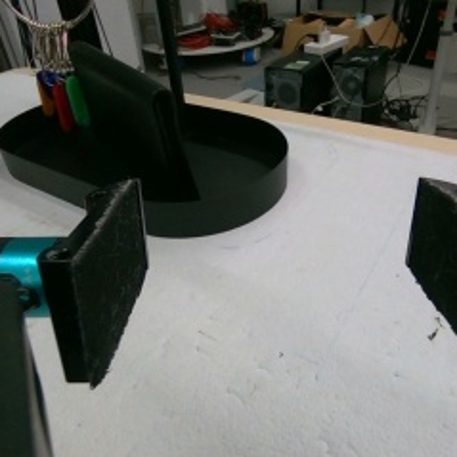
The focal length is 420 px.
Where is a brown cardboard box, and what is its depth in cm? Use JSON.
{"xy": [381, 33], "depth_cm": 233.8}
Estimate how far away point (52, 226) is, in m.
0.313
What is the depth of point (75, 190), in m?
0.318
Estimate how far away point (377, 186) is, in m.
0.331
